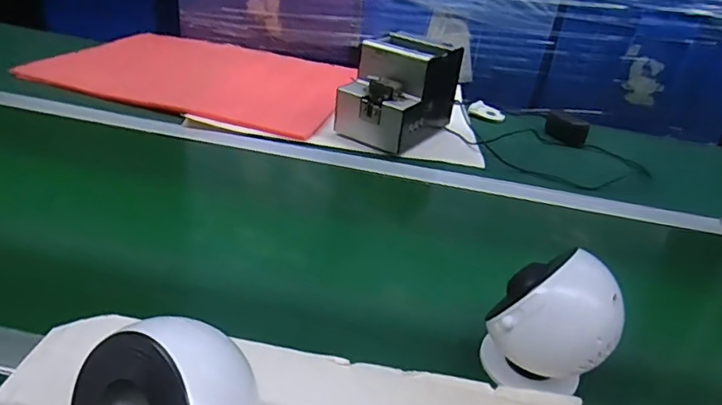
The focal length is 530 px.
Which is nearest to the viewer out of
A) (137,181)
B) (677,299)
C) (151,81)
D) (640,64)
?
(677,299)

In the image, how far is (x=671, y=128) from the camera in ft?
4.052

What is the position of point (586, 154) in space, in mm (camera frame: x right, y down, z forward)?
(391, -84, 919)

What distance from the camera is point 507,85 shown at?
1188 millimetres

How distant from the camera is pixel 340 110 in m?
0.860

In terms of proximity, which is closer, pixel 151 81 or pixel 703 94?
pixel 151 81

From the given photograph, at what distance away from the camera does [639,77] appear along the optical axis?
3.739ft

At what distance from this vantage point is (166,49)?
45.10 inches

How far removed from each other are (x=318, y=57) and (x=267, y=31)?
0.414 feet

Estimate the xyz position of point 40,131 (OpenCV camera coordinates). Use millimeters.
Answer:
(-664, -148, 1097)

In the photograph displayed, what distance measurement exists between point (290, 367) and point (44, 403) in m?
0.181

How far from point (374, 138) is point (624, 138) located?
0.478 metres

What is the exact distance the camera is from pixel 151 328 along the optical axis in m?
0.300

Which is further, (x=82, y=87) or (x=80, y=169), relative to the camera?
(x=80, y=169)

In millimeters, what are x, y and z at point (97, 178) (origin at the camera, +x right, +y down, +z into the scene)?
(-598, -53, 1201)

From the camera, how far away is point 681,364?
884mm

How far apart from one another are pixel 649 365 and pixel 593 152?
1.271 feet

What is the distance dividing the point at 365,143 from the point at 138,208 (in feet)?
2.263

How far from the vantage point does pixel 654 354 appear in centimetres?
92.0

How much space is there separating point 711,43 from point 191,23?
1.124 m

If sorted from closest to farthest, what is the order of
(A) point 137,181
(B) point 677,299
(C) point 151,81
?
(B) point 677,299 → (C) point 151,81 → (A) point 137,181

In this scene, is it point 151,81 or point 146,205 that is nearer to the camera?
point 151,81

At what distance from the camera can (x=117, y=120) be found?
82.4 cm
